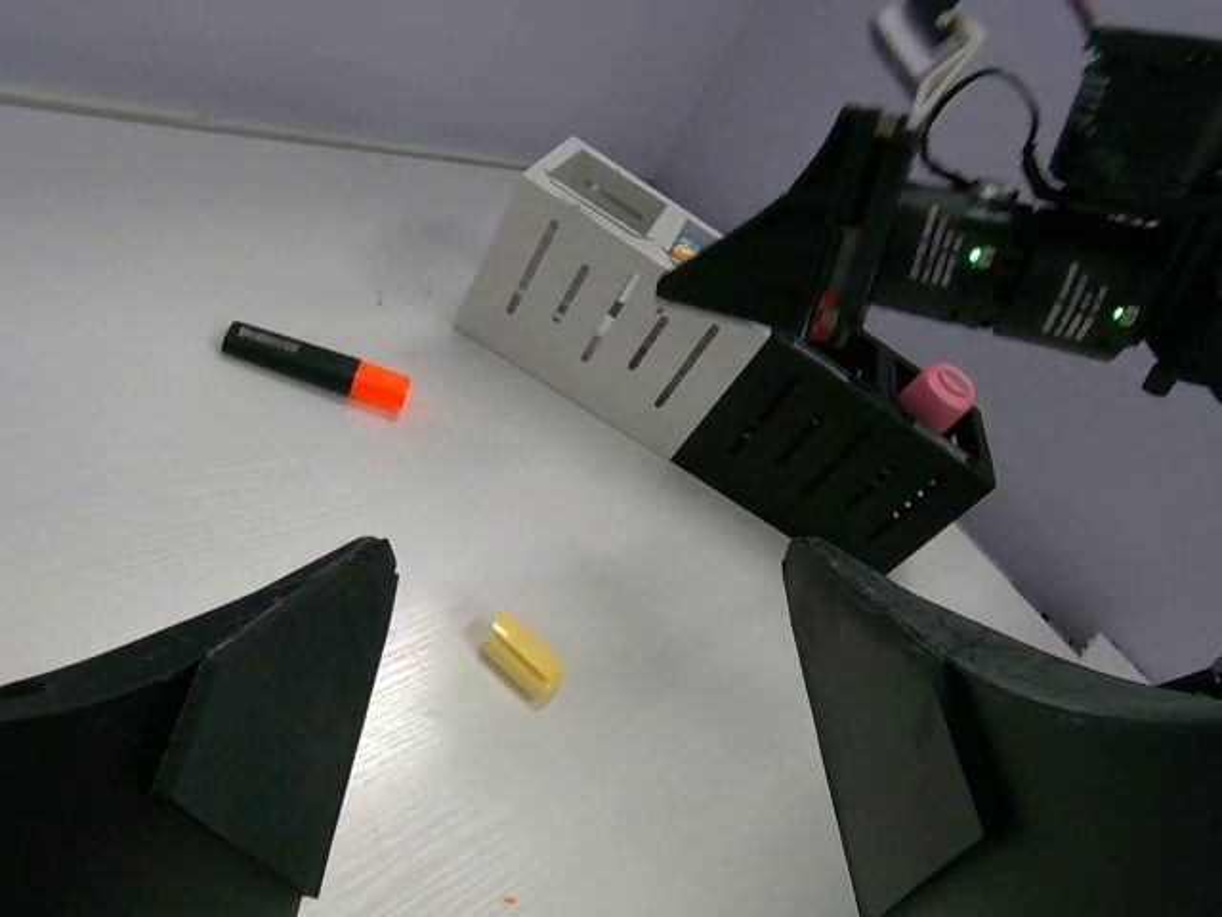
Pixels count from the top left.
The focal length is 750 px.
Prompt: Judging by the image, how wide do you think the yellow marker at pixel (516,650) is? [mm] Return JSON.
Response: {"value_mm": 23}

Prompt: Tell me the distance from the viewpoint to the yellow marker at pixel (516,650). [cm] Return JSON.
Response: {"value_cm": 36.5}

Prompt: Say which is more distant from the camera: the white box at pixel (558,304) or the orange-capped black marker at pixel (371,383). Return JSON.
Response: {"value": "white box"}

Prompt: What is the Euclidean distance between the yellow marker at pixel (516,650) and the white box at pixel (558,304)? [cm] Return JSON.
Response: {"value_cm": 25.1}

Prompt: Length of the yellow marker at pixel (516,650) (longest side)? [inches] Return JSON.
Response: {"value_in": 1.7}

